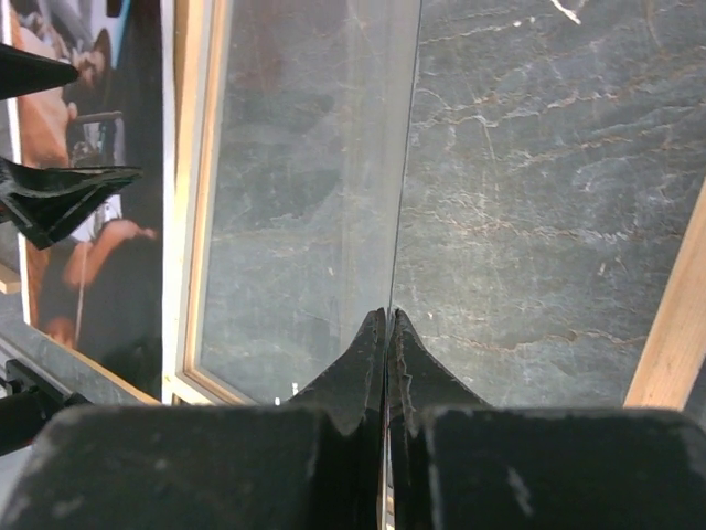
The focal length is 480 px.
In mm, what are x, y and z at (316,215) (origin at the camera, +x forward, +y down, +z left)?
(304, -31, 23)

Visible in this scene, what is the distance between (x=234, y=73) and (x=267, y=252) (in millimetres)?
124

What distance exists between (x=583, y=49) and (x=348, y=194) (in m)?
0.14

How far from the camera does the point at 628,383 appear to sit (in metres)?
0.20

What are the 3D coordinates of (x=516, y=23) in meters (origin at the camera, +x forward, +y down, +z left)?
(0.214, -0.112, -0.076)

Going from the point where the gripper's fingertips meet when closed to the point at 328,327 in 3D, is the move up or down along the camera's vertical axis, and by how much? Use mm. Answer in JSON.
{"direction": "down", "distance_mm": 23}

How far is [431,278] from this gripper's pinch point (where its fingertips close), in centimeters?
11.4

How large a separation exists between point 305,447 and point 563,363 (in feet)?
0.71

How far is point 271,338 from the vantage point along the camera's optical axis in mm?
343

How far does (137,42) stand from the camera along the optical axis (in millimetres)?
392

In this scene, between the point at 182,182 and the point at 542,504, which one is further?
the point at 182,182

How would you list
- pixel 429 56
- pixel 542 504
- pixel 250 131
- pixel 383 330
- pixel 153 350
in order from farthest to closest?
pixel 153 350 > pixel 250 131 > pixel 429 56 > pixel 383 330 > pixel 542 504

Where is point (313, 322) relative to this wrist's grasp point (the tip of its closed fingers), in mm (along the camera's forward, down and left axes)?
(167, 21, 36)

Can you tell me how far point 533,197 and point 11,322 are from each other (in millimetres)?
675

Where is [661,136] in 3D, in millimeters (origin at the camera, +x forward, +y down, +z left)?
(185, -53, -126)

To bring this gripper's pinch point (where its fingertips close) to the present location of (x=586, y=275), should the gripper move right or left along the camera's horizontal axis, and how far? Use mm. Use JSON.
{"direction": "right", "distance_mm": 95}

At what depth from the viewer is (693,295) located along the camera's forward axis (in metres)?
0.17

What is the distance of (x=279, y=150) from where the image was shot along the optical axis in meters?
0.32

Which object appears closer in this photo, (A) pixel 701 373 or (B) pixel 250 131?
(A) pixel 701 373

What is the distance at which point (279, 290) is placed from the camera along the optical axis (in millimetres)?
332

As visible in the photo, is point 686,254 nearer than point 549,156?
Yes

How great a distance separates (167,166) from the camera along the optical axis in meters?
0.39

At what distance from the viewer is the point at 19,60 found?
338mm

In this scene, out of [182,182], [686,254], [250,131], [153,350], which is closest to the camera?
[686,254]

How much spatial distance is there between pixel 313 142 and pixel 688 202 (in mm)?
203

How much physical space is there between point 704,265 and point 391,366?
5.70 inches

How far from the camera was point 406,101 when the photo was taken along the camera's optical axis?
0.25 m
